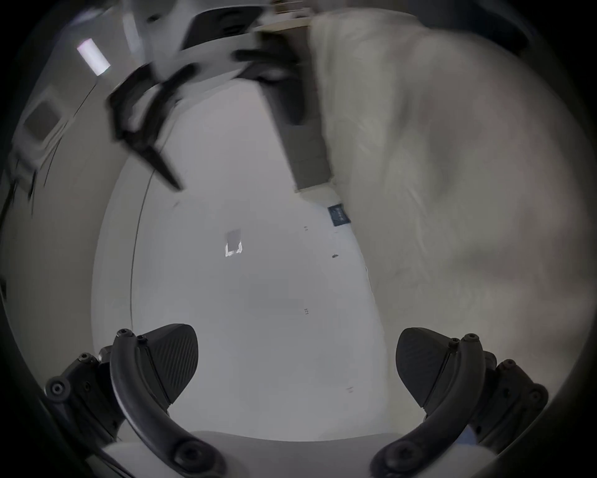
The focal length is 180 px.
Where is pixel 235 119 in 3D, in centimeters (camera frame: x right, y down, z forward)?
(-97.9, -186.2, 222.1)

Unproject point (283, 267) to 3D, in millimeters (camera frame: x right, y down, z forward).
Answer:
(-116, 203, 1293)

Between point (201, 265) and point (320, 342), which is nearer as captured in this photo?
point (320, 342)

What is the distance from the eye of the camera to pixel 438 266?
12.79 inches

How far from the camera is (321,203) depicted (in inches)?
55.83

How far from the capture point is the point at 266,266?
131.5 cm

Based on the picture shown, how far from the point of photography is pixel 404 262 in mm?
497

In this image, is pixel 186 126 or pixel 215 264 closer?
pixel 215 264

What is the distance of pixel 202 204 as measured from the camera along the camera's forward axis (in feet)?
5.501

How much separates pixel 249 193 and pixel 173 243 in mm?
979

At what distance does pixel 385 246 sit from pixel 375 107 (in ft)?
1.655

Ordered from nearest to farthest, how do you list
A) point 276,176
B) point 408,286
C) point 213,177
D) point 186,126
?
1. point 408,286
2. point 276,176
3. point 213,177
4. point 186,126

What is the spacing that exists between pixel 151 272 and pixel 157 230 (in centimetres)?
53.5

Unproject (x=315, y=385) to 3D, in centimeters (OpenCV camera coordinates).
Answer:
(11.5, 100.7, 95.1)

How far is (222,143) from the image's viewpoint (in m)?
2.028

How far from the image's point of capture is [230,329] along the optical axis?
118.5cm

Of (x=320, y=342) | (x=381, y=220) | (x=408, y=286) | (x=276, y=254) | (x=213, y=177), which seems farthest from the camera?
(x=213, y=177)

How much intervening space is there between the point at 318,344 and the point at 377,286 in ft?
1.876

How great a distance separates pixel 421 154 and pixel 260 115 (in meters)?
2.558

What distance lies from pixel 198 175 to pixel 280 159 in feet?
3.553

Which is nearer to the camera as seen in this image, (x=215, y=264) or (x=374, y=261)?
(x=374, y=261)

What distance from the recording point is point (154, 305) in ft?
4.480

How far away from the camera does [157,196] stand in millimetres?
1981
